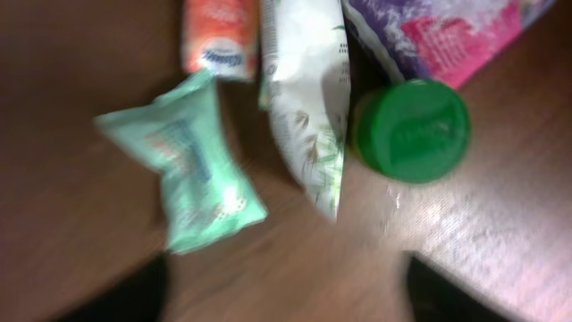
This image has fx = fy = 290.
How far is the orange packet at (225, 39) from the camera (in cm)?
22.3
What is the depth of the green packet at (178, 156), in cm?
22.5
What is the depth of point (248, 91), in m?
0.250
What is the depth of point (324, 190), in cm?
20.1
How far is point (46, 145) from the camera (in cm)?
24.0
